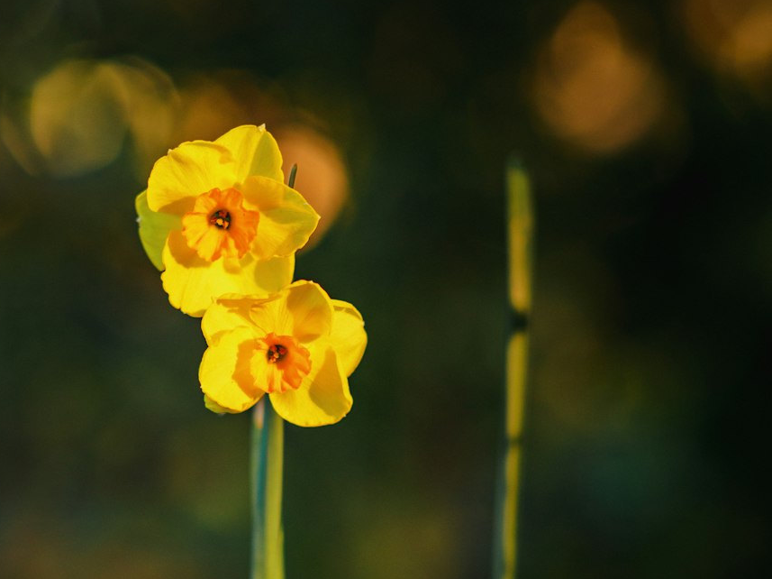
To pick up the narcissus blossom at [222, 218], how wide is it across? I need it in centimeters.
4.2
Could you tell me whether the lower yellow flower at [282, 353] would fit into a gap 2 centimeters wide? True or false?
False.
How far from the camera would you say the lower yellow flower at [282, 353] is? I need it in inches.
11.1
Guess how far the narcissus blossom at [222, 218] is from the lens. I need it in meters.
0.283
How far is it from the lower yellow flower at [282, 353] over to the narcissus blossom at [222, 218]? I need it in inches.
1.2
